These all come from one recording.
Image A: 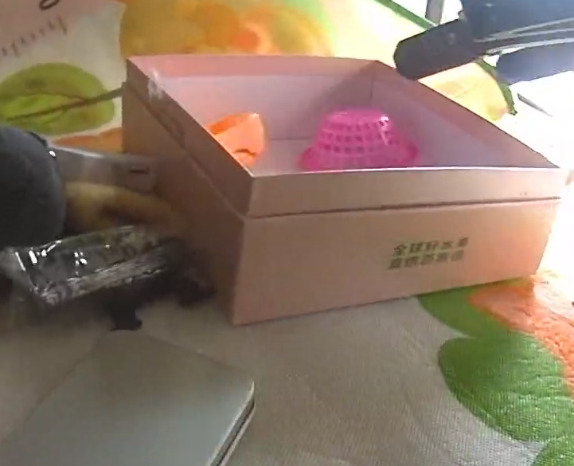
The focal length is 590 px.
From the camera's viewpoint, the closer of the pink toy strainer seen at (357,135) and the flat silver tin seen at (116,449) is the flat silver tin.
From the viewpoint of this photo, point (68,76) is 50 cm away.
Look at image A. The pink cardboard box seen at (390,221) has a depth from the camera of 26 cm.
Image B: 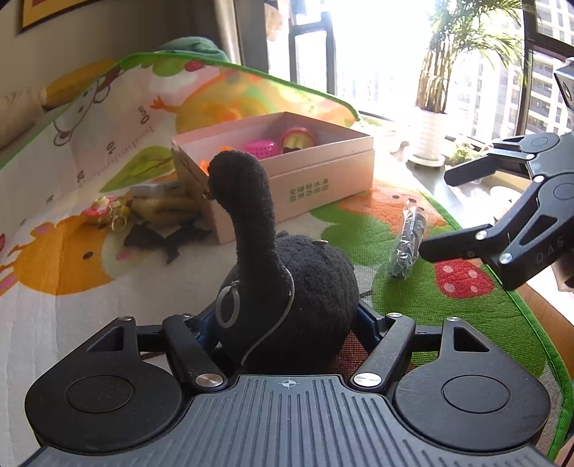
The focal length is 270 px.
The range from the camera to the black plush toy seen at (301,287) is 10 cm.
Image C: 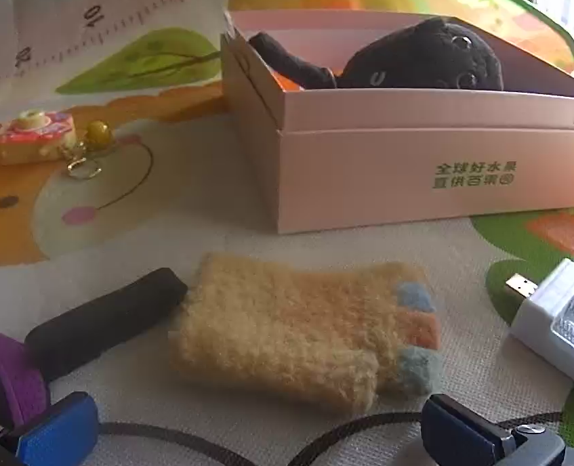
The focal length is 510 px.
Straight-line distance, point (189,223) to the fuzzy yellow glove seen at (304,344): 11 cm.
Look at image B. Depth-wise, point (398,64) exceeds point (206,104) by 150 cm.
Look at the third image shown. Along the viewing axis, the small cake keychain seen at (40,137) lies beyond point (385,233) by 5 cm.
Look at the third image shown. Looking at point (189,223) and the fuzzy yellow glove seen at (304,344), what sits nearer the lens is the fuzzy yellow glove seen at (304,344).
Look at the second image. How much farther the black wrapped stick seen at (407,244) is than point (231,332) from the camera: 10 cm.
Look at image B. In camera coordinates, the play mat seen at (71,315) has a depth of 17 cm.
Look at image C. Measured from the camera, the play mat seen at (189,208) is 25 cm away.
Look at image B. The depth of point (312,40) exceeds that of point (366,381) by 239 cm.
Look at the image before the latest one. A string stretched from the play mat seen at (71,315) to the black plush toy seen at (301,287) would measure 21 cm.
